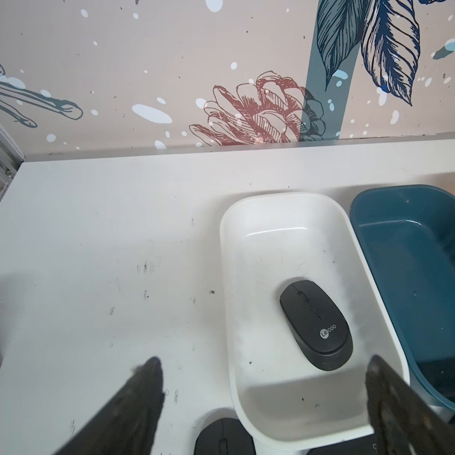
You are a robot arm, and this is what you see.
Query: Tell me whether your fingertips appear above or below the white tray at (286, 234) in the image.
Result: In the image, the fingertips are below the white tray at (286, 234).
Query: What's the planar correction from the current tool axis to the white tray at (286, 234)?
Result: To line the gripper up with the white tray at (286, 234) in its own frame, it should move 35 millimetres to the right and 98 millimetres down.
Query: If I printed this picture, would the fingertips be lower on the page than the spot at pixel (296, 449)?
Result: No.
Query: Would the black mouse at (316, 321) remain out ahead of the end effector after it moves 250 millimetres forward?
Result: No
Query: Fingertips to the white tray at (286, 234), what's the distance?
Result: About 287 millimetres from the white tray.
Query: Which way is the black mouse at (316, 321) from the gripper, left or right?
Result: For the black mouse at (316, 321), it's right.
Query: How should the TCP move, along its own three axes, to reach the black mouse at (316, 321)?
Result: Go 60 millimetres to the right, 131 millimetres down and 144 millimetres forward.
